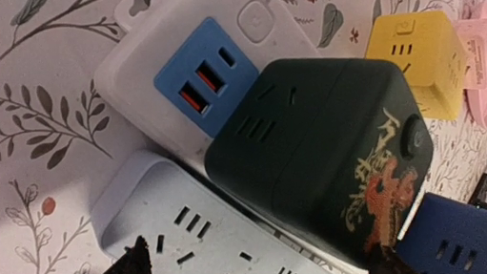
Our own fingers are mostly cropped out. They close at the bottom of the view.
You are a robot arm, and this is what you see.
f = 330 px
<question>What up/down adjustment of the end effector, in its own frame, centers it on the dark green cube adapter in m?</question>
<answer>up: 0.04</answer>
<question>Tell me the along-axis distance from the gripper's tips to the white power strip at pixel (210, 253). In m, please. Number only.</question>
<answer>0.02</answer>
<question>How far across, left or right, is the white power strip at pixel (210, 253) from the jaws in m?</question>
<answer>left: 0.02</answer>
